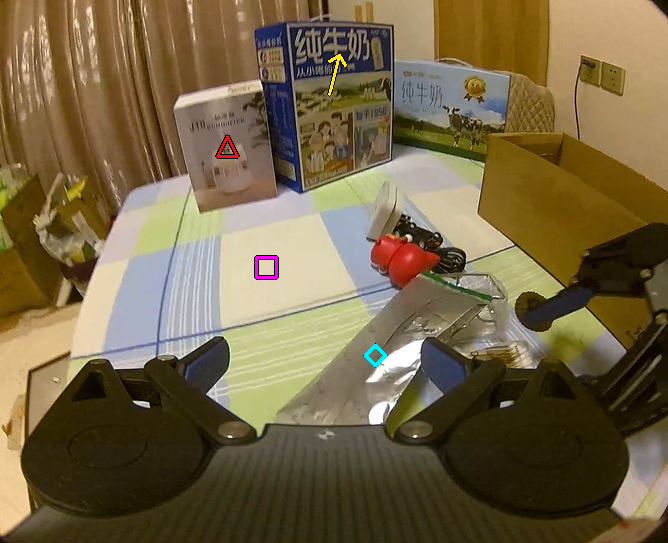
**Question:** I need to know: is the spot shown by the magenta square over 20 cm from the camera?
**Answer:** yes

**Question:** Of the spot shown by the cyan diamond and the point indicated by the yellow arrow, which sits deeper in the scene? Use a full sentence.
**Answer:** In terms of distance to the camera, between the spot shown by the cyan diamond and the point indicated by the yellow arrow the larger belongs to the point indicated by the yellow arrow.

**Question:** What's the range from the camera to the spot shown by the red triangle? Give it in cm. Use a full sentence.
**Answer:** Seen from the camera, the spot shown by the red triangle lies at a depth of 42.7 cm.

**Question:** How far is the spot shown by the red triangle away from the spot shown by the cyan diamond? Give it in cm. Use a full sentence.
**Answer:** The distance separating the spot shown by the red triangle and the spot shown by the cyan diamond is roughly 37.2 cm.

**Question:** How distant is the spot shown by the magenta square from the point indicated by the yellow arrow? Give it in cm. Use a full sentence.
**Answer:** The real-world distance between the point indicated by the yellow arrow and the spot shown by the magenta square is approximately 34.5 cm.

